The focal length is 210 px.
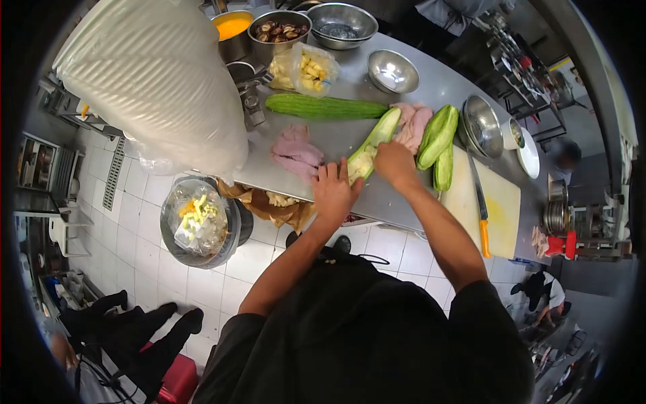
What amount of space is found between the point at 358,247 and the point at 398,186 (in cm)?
106.2

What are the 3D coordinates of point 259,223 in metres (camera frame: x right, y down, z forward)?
(-0.457, 0.116, 1.298)

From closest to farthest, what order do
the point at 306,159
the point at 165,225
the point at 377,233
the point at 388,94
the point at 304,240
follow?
the point at 304,240
the point at 306,159
the point at 388,94
the point at 165,225
the point at 377,233

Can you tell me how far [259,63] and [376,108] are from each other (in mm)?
379

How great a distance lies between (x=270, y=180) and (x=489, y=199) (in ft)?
2.26

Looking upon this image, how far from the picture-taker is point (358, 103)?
1.657 feet

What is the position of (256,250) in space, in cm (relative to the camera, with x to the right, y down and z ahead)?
(-47.5, 29.3, 127.0)

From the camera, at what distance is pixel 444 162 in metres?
0.53

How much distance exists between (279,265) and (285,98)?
40.2 centimetres

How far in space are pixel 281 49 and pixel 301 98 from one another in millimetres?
170

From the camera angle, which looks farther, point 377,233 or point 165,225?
point 377,233

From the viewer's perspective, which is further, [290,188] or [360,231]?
[360,231]

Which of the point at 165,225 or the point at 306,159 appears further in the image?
the point at 165,225

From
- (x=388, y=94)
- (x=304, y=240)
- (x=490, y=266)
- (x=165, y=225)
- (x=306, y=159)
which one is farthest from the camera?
(x=490, y=266)

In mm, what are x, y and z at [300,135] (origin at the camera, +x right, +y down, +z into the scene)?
(-69, -170, 477)

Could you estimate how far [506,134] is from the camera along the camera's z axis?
60.6 cm

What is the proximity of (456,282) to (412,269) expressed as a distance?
1.25 m

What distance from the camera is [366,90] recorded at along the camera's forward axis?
1.826 ft

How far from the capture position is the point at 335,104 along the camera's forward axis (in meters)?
0.49

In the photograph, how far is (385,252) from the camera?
55.74 inches

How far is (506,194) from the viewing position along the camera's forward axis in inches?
21.57

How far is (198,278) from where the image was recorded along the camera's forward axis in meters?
1.17

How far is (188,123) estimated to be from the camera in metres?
0.18
